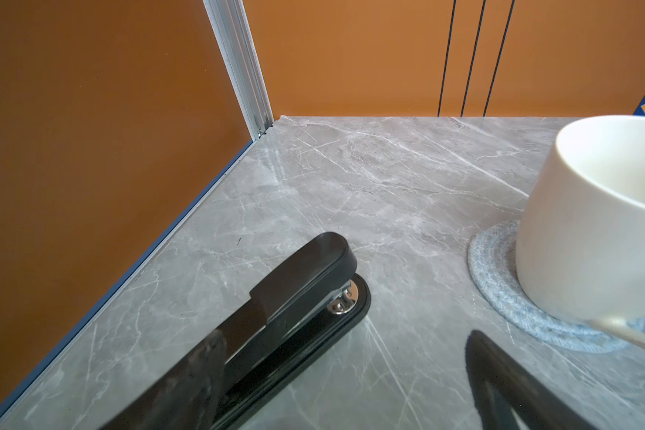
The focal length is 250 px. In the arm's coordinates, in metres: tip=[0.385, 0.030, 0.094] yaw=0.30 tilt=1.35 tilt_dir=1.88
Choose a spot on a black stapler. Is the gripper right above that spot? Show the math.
Black stapler: pixel (307, 282)
Where the gripper would land: (354, 412)
Gap right in the image ~ -0.022 m
Gap up in the image ~ 0.043 m
Image right, in the arm's axes = (cos(yaw), sin(yaw)) = (cos(0.30), sin(0.30)) = (0.955, 0.296)
Image up, in the arm's axes = (-sin(yaw), cos(yaw)) = (-0.296, 0.955)
Move = gap right * image right + gap up * image up = -0.022 * (0.955, 0.296) + 0.043 * (-0.296, 0.955) = (-0.034, 0.035) m
New position = tip + move = (0.385, 0.030) + (-0.034, 0.035) = (0.351, 0.065) m
Length of the move = sqrt((-0.034)**2 + 0.035**2) = 0.049 m
Lined up (within 0.02 m)? 0.049 >= 0.02, so no
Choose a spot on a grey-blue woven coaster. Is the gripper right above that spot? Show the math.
Grey-blue woven coaster: pixel (495, 289)
Where the gripper would land: (354, 412)
Gap right in the image ~ 0.109 m
Gap up in the image ~ 0.064 m
Image right, in the arm's axes = (cos(yaw), sin(yaw)) = (cos(0.30), sin(0.30)) = (0.955, 0.296)
Image up, in the arm's axes = (-sin(yaw), cos(yaw)) = (-0.296, 0.955)
Move = gap right * image right + gap up * image up = 0.109 * (0.955, 0.296) + 0.064 * (-0.296, 0.955) = (0.085, 0.093) m
New position = tip + move = (0.385, 0.030) + (0.085, 0.093) = (0.470, 0.123) m
Length of the move = sqrt(0.085**2 + 0.093**2) = 0.126 m
Lined up (within 0.02 m)? 0.126 >= 0.02, so no
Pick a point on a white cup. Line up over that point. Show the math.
White cup: pixel (614, 225)
Where the gripper would land: (354, 412)
Gap right in the image ~ 0.116 m
Gap up in the image ~ 0.033 m
Image right, in the arm's axes = (cos(yaw), sin(yaw)) = (cos(0.30), sin(0.30)) = (0.955, 0.296)
Image up, in the arm's axes = (-sin(yaw), cos(yaw)) = (-0.296, 0.955)
Move = gap right * image right + gap up * image up = 0.116 * (0.955, 0.296) + 0.033 * (-0.296, 0.955) = (0.101, 0.066) m
New position = tip + move = (0.385, 0.030) + (0.101, 0.066) = (0.486, 0.096) m
Length of the move = sqrt(0.101**2 + 0.066**2) = 0.121 m
Lined up before the move (within 0.02 m)? 0.121 >= 0.02, so no
